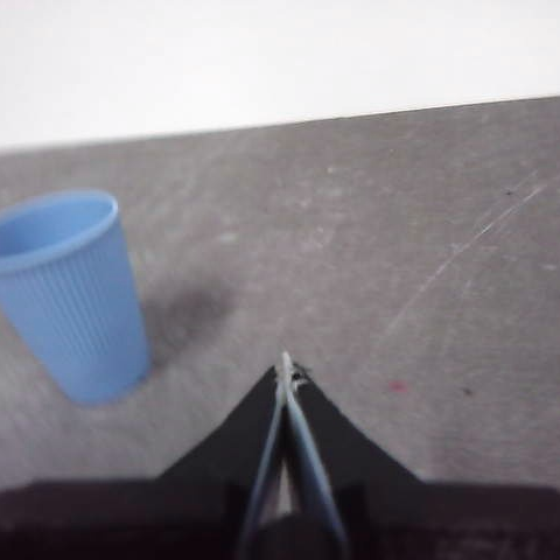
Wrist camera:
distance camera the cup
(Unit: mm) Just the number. 272
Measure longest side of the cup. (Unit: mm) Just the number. 130
